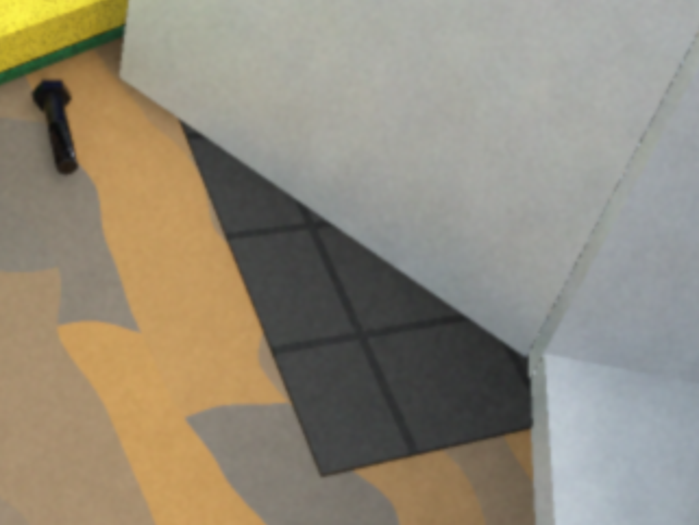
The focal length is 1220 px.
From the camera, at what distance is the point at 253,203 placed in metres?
0.467

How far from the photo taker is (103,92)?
0.493m

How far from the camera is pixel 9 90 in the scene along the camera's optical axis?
48.2cm

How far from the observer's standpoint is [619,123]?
367mm

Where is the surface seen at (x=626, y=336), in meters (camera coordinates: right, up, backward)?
(0.096, -0.026, -0.419)

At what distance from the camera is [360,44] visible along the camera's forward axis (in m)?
0.412

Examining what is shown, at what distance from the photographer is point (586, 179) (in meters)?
0.386

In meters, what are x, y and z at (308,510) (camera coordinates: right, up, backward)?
(-0.013, -0.077, -0.387)

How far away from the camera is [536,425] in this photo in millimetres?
422

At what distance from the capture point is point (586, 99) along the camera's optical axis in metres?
0.369
